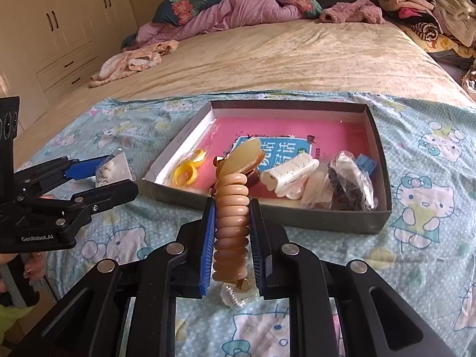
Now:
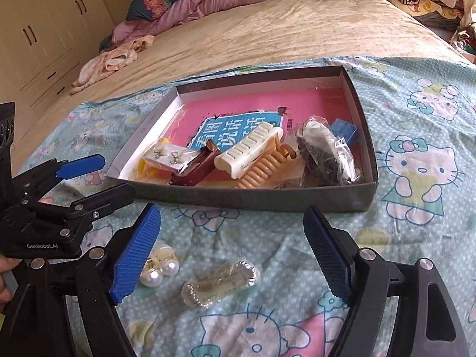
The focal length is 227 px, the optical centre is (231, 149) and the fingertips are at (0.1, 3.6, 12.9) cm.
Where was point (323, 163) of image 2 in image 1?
[349, 191]
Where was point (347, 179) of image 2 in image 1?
[368, 207]
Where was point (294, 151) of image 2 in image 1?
[325, 179]
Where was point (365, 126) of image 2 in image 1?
[384, 163]
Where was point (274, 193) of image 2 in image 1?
[305, 212]
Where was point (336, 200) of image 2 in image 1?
[355, 222]
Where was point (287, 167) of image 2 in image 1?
[317, 191]
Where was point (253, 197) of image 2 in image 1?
[286, 214]
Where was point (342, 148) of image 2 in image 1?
[365, 180]
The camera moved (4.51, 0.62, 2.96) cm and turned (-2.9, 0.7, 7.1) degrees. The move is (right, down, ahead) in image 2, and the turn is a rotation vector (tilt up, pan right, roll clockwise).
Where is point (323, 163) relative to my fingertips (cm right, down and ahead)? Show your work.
Same point in image 1: (349, 191)
Lens distortion: too large to triangulate
Estimated depth ≈ 17.9 cm
Right of the camera ≈ 7.7 cm
Down from the camera ≈ 1.1 cm
Offset = (right, down, depth) - fingertips = (7.7, 1.1, 17.9) - (0.1, 3.6, 12.9) = (7.6, -2.5, 5.0) cm
If I closed now, would that point be between the fingertips? no
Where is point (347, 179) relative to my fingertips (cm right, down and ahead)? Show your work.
Same point in image 1: (368, 207)
Lens distortion: too large to triangulate
Estimated depth ≈ 16.3 cm
Right of the camera ≈ 9.2 cm
Down from the camera ≈ 2.4 cm
Offset = (right, down, depth) - fingertips = (9.2, 2.4, 16.3) - (0.1, 3.6, 12.9) = (9.1, -1.2, 3.4) cm
If I closed now, would that point be between the fingertips? no
